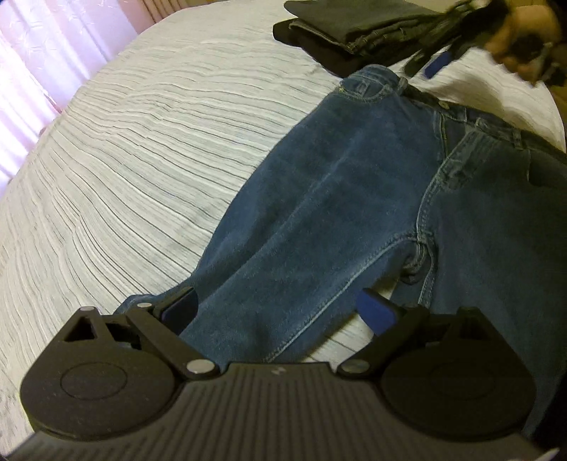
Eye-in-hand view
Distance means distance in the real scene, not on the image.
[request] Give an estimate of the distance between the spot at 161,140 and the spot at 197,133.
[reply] It comes to 77 millimeters.
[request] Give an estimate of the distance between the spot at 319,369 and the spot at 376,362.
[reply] It comes to 16 millimeters.
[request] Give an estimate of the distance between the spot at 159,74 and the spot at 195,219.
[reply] It comes to 517 millimeters.
